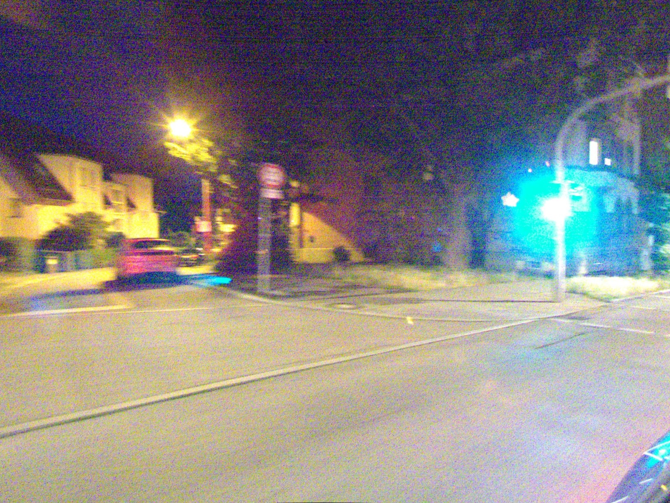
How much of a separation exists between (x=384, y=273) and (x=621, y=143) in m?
17.9

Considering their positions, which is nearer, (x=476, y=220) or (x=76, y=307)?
(x=76, y=307)

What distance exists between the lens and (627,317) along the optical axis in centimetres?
930

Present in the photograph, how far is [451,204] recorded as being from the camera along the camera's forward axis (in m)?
17.6

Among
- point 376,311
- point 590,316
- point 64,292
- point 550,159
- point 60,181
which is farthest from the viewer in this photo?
point 60,181

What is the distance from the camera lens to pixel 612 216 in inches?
863

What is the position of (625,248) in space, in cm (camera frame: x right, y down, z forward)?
(1586, -14, 2319)

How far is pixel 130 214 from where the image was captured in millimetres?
42971

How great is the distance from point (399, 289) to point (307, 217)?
16.0 meters

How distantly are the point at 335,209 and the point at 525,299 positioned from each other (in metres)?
17.2

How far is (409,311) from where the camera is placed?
8735 mm

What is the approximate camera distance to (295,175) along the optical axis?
23.0 m

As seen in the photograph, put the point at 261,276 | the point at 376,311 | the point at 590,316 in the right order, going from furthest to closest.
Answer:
the point at 261,276 > the point at 590,316 > the point at 376,311

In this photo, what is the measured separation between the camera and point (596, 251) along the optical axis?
20.7 metres

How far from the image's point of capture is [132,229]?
43.1 meters

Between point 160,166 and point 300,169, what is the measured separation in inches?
1984

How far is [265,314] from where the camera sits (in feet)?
26.3

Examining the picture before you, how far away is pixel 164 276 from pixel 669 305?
1545 cm

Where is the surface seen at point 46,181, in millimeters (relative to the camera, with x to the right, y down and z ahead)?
(-21252, -4939, 30007)

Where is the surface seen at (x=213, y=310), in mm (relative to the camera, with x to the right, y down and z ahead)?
(-2431, 1142, 8271)

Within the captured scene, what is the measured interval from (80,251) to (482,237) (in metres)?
25.5

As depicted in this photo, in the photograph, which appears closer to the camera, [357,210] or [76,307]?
[76,307]
